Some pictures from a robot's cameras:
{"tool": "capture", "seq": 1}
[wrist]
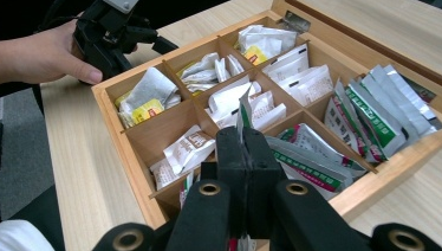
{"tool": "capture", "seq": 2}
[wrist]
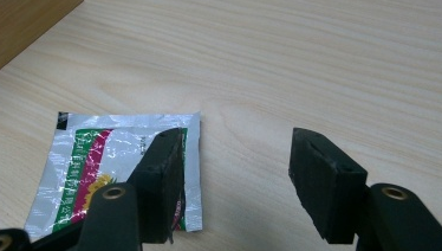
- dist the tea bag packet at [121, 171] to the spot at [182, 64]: 9.0 cm
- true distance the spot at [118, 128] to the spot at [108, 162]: 2.2 cm
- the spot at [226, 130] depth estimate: 15.6 cm
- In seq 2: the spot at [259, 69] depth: 18.4 cm
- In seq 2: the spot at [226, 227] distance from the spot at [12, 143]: 14.1 cm
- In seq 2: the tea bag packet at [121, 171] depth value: 13.9 cm
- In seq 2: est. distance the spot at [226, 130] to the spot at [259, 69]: 5.7 cm
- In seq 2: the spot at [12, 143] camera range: 15.5 cm
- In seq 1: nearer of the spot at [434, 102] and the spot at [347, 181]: the spot at [347, 181]
